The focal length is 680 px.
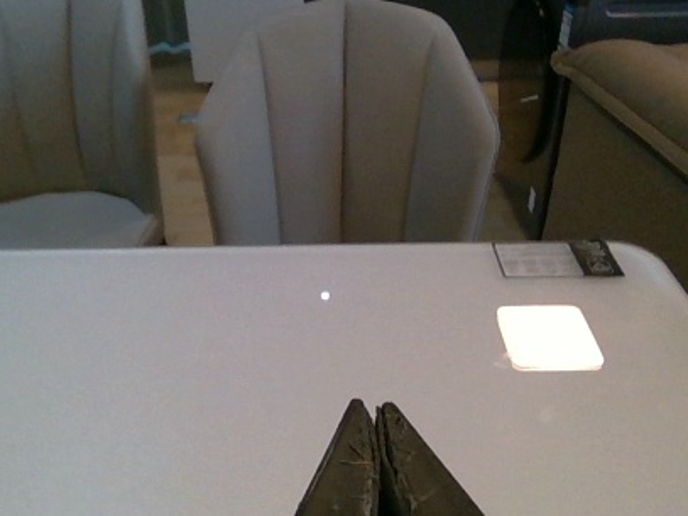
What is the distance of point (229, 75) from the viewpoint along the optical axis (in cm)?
99.1

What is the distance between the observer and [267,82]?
1.010m

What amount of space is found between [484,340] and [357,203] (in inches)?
17.85

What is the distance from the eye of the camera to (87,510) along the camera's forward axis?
0.496 meters

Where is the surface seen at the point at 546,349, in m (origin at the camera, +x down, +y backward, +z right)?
(0.090, -0.670, 0.200)

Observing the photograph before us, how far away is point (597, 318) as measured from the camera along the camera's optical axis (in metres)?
0.713

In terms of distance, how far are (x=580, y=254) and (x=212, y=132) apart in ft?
1.736

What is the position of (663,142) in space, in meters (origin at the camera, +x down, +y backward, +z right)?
(-0.224, -1.340, 0.623)

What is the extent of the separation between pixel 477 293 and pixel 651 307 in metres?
0.184

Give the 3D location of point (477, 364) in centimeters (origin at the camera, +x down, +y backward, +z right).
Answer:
(10.2, -64.9, 12.7)

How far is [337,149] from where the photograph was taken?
3.455 feet

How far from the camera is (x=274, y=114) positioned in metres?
1.018

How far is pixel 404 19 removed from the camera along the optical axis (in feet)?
3.311

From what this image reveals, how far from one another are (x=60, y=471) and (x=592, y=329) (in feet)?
1.713

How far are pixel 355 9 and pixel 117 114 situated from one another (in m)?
0.552

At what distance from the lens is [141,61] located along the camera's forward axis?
127.1 centimetres

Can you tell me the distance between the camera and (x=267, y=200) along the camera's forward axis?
1.041m

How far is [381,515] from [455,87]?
96.7 cm
